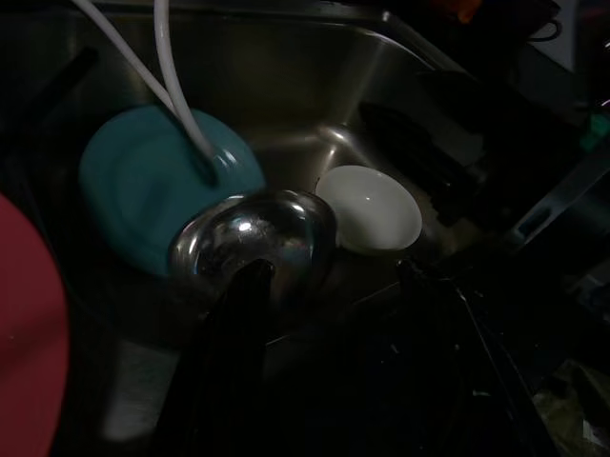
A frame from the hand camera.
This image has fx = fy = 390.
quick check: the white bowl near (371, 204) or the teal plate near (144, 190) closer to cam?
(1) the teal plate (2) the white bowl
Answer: (1) the teal plate
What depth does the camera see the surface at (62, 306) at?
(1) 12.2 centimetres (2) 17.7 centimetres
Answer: (1) 12.2 centimetres
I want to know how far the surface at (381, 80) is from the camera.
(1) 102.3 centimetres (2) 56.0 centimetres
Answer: (2) 56.0 centimetres
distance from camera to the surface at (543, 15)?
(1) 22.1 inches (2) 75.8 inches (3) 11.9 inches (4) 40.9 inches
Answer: (1) 22.1 inches
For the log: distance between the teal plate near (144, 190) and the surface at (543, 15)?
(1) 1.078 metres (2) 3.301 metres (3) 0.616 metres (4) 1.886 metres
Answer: (3) 0.616 metres
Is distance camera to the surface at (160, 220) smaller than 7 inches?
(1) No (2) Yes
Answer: (1) No
